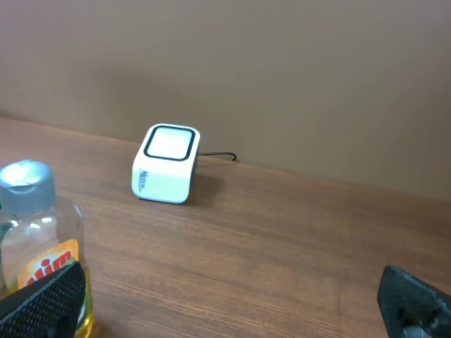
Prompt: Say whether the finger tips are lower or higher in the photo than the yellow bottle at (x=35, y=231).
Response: lower

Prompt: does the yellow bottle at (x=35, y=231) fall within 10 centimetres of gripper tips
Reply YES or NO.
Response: NO

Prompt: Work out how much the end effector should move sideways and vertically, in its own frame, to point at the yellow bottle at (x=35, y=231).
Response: left: 12.8 centimetres / down: 4.8 centimetres

